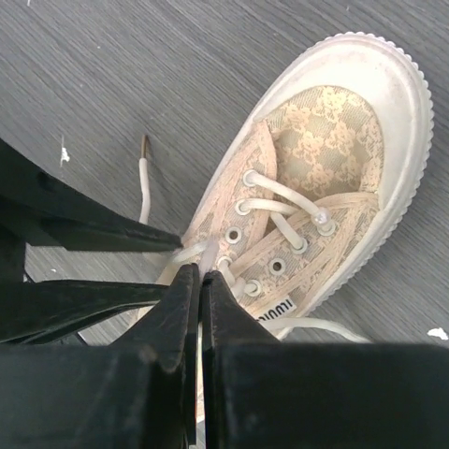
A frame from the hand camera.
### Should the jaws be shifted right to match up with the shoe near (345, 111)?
Yes.

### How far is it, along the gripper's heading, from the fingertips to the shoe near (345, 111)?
About 0.083 m.

